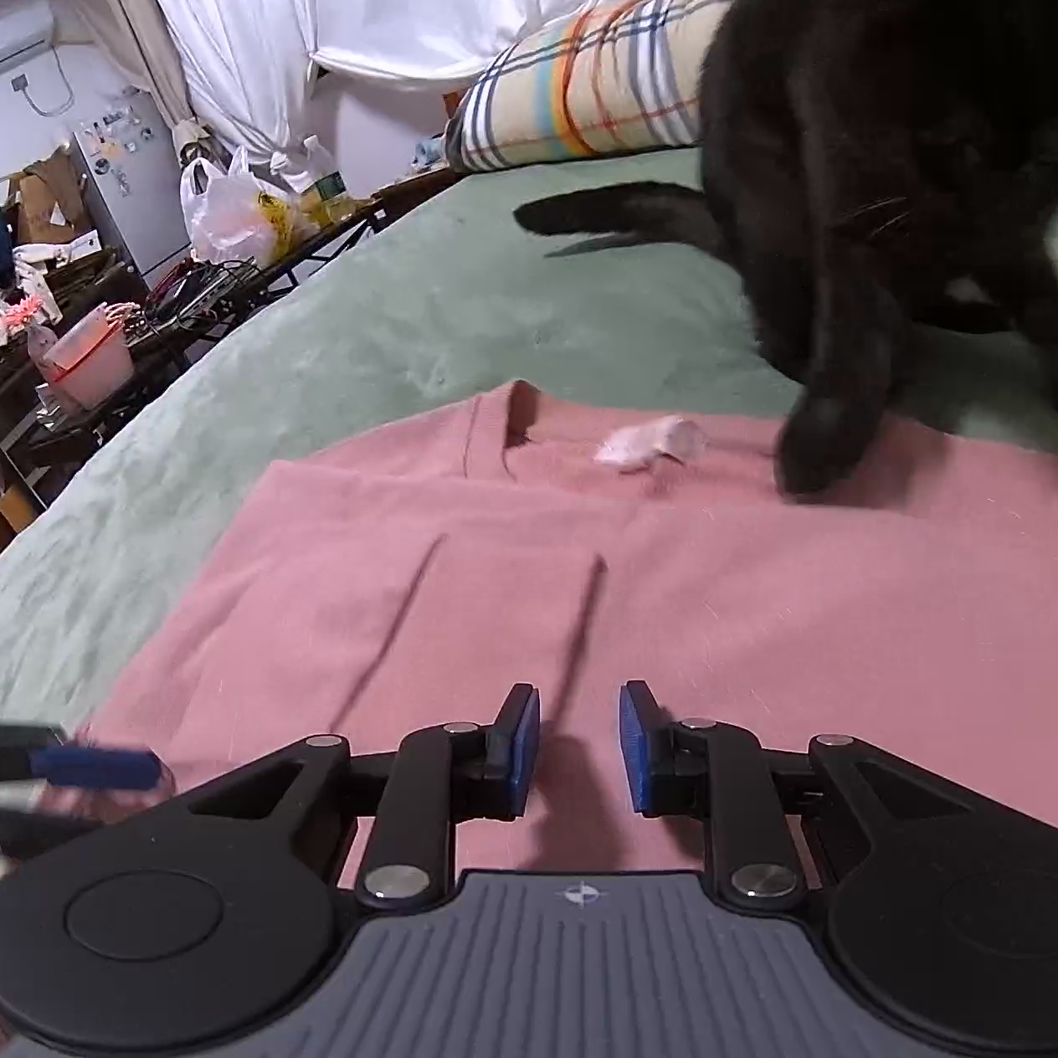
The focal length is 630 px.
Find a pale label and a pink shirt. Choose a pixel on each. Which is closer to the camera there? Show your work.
Pale label: pixel (649, 443), depth ≈ 24.2 cm
Pink shirt: pixel (749, 623), depth ≈ 17.6 cm
Comparison: 17.6 < 24.2
Closer to the camera: pink shirt
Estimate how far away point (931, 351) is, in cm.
25.3
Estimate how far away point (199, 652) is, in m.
0.228
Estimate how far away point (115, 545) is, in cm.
34.8
